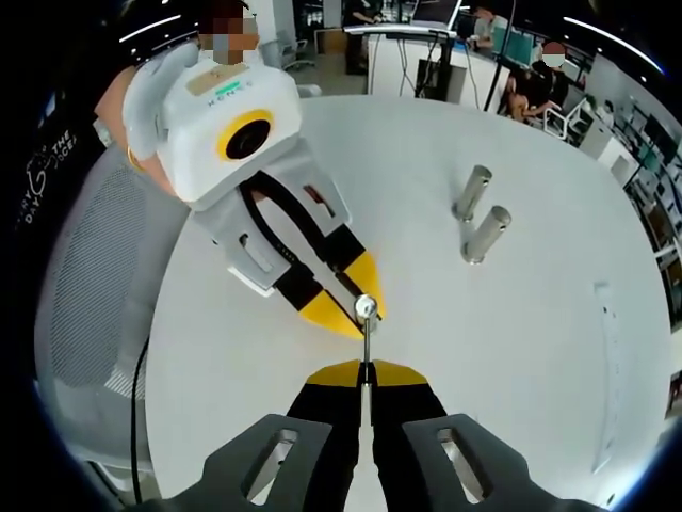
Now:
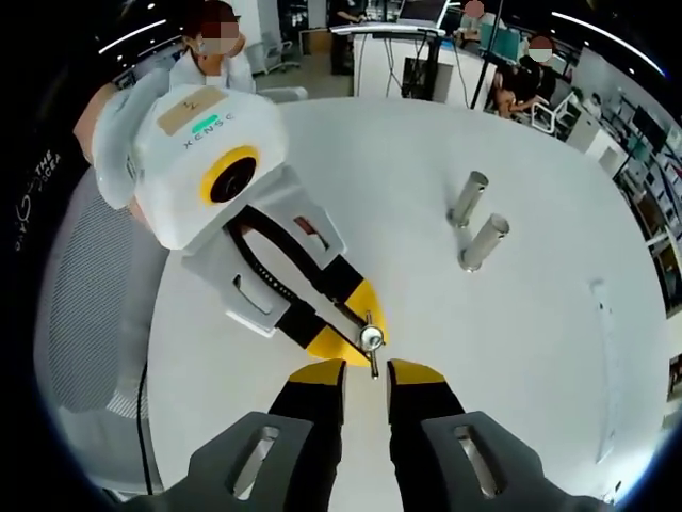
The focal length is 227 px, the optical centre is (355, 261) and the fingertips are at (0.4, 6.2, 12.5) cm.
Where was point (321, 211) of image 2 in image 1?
[329, 180]
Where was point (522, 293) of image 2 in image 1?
[525, 290]
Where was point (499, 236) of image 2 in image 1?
[501, 226]
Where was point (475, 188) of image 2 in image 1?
[479, 181]
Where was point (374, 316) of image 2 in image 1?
[371, 288]
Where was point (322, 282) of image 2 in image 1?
[324, 249]
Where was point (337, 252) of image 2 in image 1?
[342, 221]
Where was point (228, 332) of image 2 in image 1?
[232, 302]
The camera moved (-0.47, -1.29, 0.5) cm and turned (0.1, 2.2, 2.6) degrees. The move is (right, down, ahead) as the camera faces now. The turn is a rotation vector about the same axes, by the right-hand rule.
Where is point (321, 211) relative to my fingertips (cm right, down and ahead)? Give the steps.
Match in image 1: (329, 180)
Lens distortion: too large to triangulate
Estimated depth: about 13.4 cm
Right of the camera = (x - centre x) * depth / focal length = (321 - 355) * 13.4 / 227 = -2.0 cm
Down from the camera = (y - centre y) * depth / focal length = (211 - 261) * 13.4 / 227 = -3.0 cm
Offset = (right, down, depth) - fingertips = (-2.0, -3.0, 13.4) - (0.4, 6.2, 12.5) = (-2.4, -9.2, 0.9) cm
If I closed now, would that point be between the fingertips? no
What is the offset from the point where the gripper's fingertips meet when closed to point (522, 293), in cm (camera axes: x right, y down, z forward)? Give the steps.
Match in image 1: (525, 290)
Lens distortion: too large to triangulate
Estimated depth: about 19.1 cm
Right of the camera: about 17.8 cm
Down from the camera: about 3.5 cm
Offset = (right, down, depth) - fingertips = (17.8, 3.5, 19.1) - (0.4, 6.2, 12.5) = (17.4, -2.7, 6.6) cm
If I closed now, would that point be between the fingertips? no
